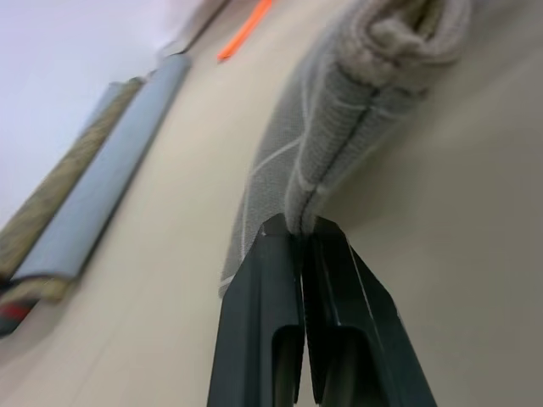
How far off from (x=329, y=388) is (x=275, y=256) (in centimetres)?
2.7

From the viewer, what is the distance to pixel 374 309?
0.06 meters

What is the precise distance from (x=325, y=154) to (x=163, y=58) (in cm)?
85.0

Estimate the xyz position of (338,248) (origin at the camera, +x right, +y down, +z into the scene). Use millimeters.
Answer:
(14, 9, 71)

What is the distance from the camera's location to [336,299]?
6.3cm

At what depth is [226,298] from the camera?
64 millimetres

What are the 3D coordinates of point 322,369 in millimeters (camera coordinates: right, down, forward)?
(10, 32, 64)

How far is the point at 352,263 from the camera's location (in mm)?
69

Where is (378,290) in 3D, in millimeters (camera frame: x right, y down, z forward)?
(21, 17, 65)

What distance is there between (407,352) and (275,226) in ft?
0.12

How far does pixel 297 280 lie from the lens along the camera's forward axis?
6.5cm

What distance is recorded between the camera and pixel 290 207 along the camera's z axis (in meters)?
0.08

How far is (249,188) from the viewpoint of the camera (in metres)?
0.13

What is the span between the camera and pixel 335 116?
61mm

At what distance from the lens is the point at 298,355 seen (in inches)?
2.42

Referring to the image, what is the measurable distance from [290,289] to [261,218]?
0.186 ft
